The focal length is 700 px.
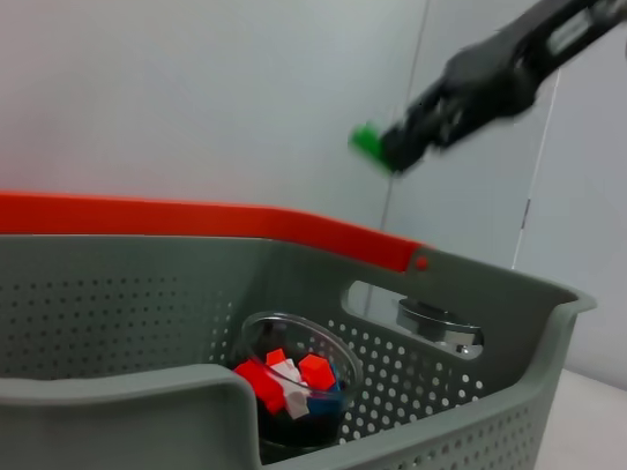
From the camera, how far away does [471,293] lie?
1.471 ft

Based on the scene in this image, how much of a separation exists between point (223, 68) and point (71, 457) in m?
0.377

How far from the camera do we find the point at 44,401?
0.478ft

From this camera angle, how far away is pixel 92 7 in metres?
0.410

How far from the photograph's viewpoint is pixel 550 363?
1.098 ft

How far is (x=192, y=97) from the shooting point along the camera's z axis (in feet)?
1.576

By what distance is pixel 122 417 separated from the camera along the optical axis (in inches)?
6.42

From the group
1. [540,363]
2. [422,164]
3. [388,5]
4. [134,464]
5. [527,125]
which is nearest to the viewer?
[134,464]

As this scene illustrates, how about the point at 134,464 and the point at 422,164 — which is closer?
the point at 134,464

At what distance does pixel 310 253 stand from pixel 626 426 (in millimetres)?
452

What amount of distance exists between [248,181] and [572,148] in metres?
0.573

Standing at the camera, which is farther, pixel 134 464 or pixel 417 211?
pixel 417 211

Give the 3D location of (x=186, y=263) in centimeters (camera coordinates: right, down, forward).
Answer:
(-8.8, 2.0, 48.3)

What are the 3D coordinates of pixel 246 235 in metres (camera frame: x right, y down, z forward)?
(-0.049, 0.000, 0.516)

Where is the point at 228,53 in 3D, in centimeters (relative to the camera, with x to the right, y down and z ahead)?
(-6.0, -12.8, 49.5)

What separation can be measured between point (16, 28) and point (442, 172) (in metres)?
0.486

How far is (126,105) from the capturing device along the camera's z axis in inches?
17.43

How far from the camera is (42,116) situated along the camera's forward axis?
0.403 metres

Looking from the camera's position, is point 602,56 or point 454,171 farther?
point 602,56

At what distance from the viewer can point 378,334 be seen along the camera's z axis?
0.497m

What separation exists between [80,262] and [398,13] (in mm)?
368

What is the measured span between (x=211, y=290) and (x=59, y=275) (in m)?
0.119

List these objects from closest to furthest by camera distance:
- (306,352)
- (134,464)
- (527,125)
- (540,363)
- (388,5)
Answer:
(134,464), (540,363), (306,352), (388,5), (527,125)
